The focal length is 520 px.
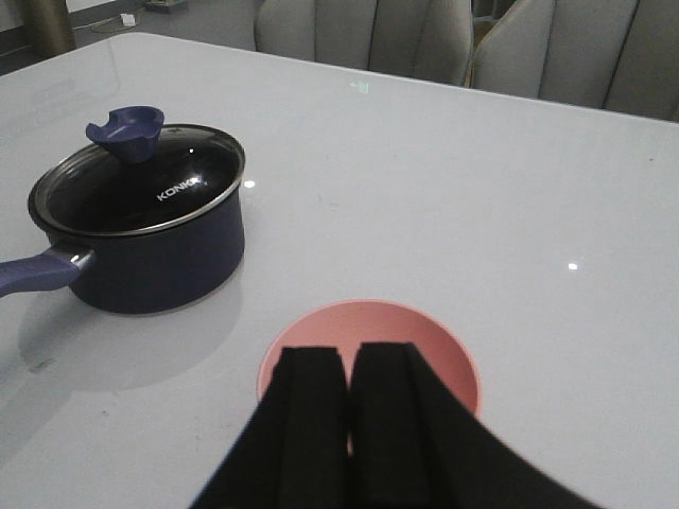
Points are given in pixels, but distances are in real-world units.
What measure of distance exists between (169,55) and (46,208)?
0.661 metres

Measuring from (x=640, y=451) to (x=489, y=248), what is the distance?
220 millimetres

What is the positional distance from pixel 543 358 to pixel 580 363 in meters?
0.027

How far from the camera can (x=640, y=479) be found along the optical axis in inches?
12.84

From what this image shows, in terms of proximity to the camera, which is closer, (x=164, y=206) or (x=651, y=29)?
(x=164, y=206)

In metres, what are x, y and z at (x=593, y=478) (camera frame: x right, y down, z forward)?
(0.159, 0.147, 0.327)

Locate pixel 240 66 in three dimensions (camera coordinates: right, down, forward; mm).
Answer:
(-173, -316, 942)

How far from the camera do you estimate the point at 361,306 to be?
37.9 centimetres

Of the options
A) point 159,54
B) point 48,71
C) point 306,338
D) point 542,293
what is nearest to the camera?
point 306,338

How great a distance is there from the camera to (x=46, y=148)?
690 millimetres

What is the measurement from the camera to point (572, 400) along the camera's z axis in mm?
373

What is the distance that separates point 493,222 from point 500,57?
0.569 metres

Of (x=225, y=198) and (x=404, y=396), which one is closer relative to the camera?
(x=404, y=396)

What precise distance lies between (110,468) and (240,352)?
116 mm

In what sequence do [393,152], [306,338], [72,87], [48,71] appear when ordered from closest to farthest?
[306,338]
[393,152]
[72,87]
[48,71]

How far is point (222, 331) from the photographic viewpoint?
1.397 ft

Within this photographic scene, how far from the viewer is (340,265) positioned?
1.614 ft

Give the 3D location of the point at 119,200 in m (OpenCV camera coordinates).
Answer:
(-0.171, -0.032, 0.413)

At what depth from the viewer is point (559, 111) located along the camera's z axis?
773 millimetres

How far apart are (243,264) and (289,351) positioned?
15.43 inches

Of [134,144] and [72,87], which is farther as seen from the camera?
[72,87]

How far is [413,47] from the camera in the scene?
3.660 ft

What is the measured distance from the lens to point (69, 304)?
1.474 ft
